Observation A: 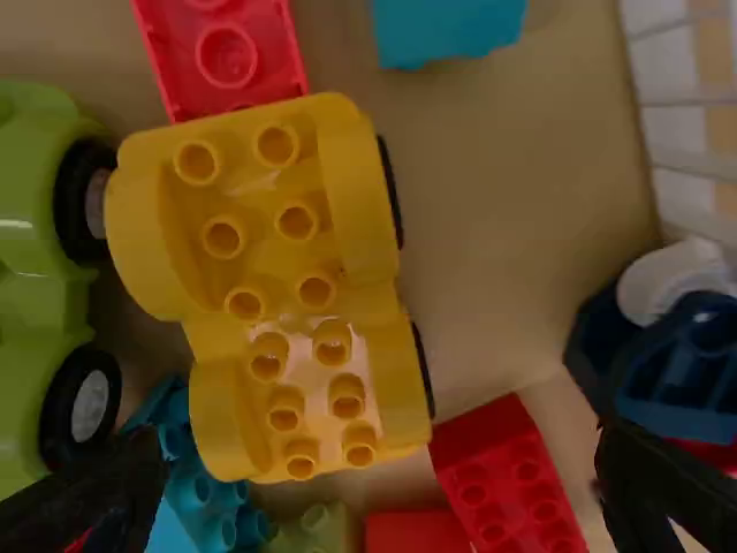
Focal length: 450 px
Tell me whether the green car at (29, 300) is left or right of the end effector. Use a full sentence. The lateral correction needed for the green car at (29, 300) is to the left.
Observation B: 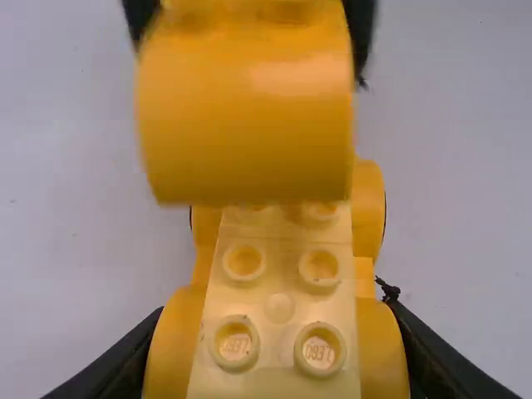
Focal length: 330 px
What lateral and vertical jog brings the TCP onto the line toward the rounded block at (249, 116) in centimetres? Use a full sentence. To line the gripper up with the rounded block at (249, 116), it should move 0.4 centimetres left and 6.3 centimetres up.
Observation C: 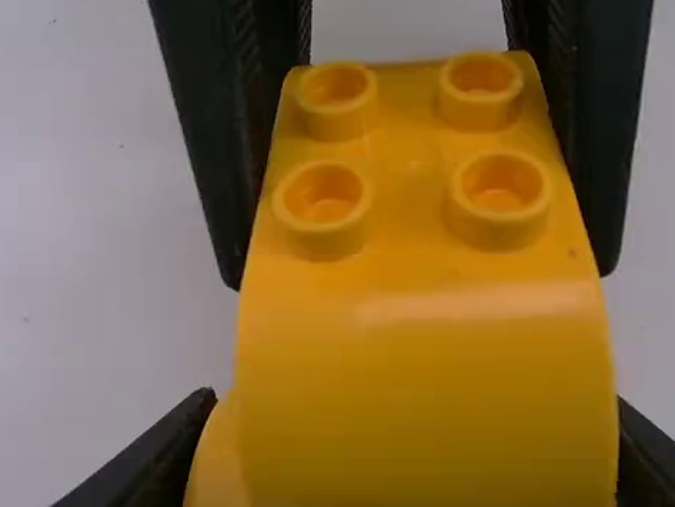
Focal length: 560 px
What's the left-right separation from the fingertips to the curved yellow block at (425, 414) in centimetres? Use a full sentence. The left/right gap between the gripper fingers and the curved yellow block at (425, 414) measures 0.2 centimetres right.
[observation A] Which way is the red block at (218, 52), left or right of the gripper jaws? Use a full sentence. To line up with the red block at (218, 52), the gripper must shift left.
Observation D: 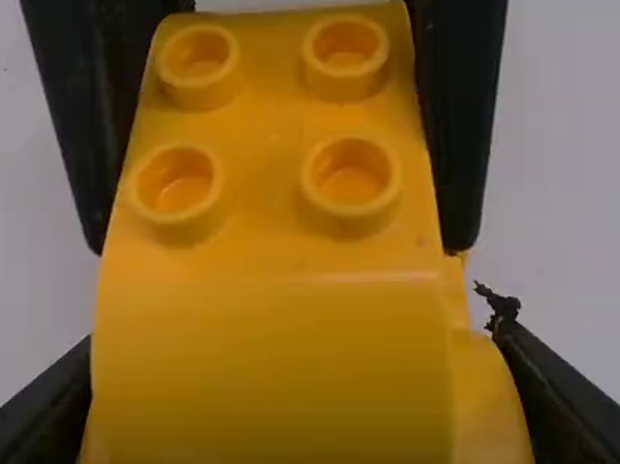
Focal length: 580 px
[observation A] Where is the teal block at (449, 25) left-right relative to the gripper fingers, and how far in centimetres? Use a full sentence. In the left-right direction, the teal block at (449, 25) is displaced from the claw by 1.5 centimetres right.
